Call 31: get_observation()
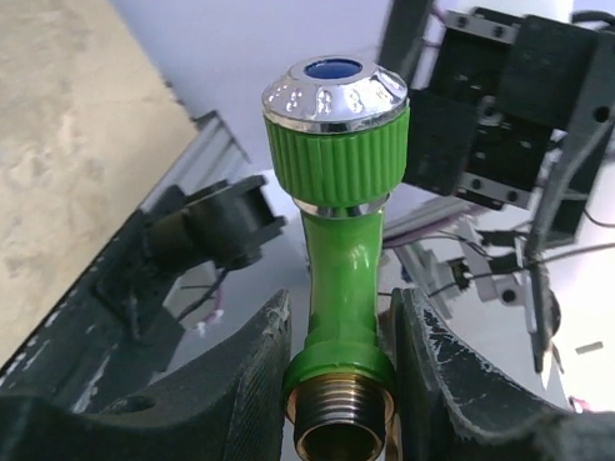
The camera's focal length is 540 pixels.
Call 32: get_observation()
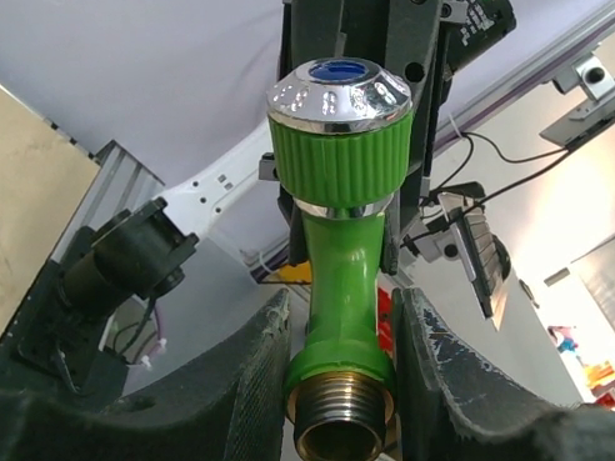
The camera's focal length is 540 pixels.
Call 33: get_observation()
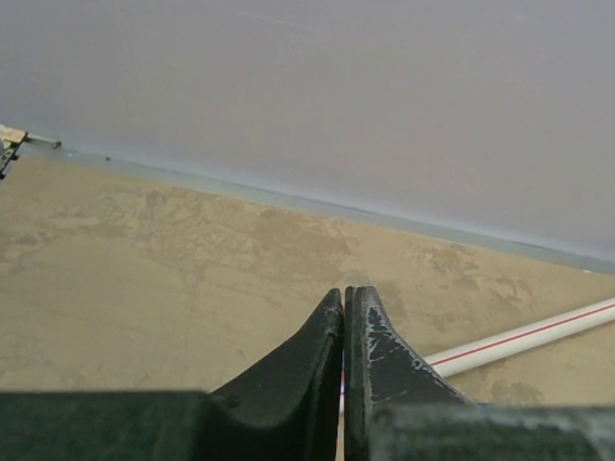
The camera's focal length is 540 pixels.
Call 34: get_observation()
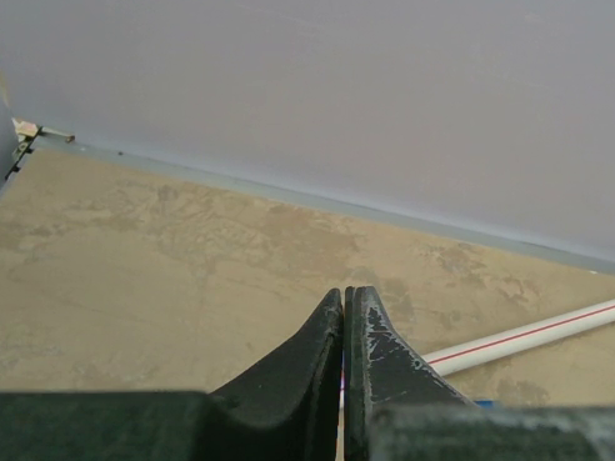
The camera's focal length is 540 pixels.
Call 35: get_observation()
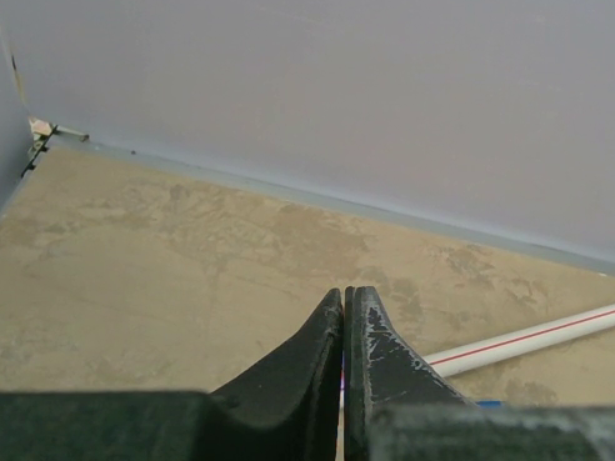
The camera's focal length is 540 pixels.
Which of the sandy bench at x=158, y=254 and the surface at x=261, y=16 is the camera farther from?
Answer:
the sandy bench at x=158, y=254
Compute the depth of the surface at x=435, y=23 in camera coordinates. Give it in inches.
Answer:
17.9 inches
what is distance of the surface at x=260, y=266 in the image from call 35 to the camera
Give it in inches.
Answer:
23.1 inches
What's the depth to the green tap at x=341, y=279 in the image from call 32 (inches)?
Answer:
5.4 inches
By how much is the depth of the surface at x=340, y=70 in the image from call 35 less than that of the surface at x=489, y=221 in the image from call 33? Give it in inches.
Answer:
5.2 inches
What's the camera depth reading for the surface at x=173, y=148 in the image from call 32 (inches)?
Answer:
32.4 inches
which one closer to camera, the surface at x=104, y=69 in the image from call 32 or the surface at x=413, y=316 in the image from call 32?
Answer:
the surface at x=413, y=316 in the image from call 32
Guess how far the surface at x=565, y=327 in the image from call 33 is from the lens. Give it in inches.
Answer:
22.6 inches
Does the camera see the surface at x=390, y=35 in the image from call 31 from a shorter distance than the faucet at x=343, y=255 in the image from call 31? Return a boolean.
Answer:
false
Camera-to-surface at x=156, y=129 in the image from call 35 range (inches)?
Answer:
24.8 inches
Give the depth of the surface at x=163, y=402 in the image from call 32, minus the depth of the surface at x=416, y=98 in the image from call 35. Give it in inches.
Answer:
-17.7 inches
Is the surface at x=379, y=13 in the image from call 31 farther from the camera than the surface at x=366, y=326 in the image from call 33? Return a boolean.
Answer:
true
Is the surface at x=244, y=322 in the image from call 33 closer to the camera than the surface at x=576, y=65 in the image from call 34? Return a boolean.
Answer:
false
